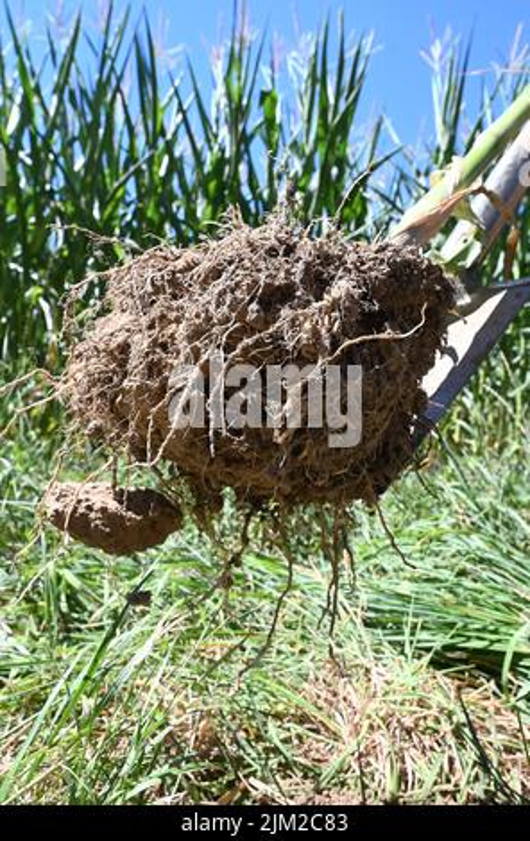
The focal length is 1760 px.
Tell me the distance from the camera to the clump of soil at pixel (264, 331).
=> Looking through the camera, the clump of soil at pixel (264, 331) is about 103 cm away.
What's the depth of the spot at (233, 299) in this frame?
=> The photo places the spot at (233, 299) at a depth of 104 cm.
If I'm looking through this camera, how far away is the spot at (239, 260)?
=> The distance between the lens and the spot at (239, 260) is 105 cm.
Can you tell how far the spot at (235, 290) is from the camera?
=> Seen from the camera, the spot at (235, 290) lies at a depth of 104 cm.
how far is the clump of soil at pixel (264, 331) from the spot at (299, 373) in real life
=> The Euclidean distance from the spot at (299, 373) to the clump of soil at pixel (264, 331) measures 3 cm.
